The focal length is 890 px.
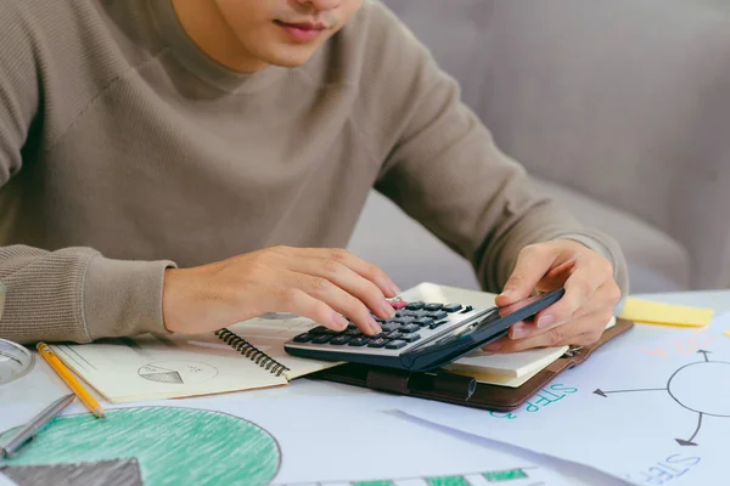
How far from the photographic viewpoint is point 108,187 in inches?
39.3

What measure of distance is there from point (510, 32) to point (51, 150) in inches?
49.7

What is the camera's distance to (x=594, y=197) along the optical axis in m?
1.86

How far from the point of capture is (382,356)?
0.66 meters

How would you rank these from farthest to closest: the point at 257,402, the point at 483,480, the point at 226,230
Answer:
the point at 226,230, the point at 257,402, the point at 483,480

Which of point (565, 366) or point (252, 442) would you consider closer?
point (252, 442)

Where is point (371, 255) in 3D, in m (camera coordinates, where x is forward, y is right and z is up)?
(1.61, 0.01, -0.02)

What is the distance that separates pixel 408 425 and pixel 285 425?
83mm

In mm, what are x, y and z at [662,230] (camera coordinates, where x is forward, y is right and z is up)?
(1747, 582, 25)

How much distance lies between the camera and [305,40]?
902mm

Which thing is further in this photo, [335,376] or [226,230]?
[226,230]

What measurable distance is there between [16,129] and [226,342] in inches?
13.6

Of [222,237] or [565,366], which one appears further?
[222,237]

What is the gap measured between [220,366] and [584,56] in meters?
1.37

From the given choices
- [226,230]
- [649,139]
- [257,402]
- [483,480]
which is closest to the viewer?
[483,480]

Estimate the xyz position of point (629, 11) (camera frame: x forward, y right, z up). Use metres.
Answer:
(1.81, 0.54, 0.47)

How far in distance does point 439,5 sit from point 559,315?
137 centimetres

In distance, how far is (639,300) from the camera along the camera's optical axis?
968 mm

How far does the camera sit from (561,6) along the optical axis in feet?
6.27

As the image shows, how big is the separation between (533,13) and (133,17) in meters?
1.18

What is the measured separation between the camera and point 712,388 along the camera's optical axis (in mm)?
696

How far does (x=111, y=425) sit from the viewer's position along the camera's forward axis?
1.90 ft

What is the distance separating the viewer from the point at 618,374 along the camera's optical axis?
725 mm
